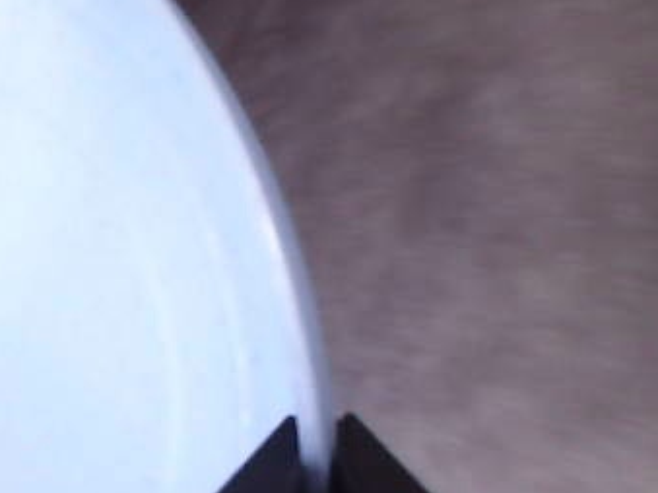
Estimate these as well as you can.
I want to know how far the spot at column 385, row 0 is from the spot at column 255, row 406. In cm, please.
It's about 17.7 centimeters.
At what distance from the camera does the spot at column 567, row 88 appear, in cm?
Close to 24.3 centimeters.
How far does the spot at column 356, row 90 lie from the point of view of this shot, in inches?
10.9 inches or so.
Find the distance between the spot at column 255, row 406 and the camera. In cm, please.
Around 13.6 centimeters.
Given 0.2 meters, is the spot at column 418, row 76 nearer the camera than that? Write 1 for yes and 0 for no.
0
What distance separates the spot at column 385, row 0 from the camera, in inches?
Around 10.9 inches.
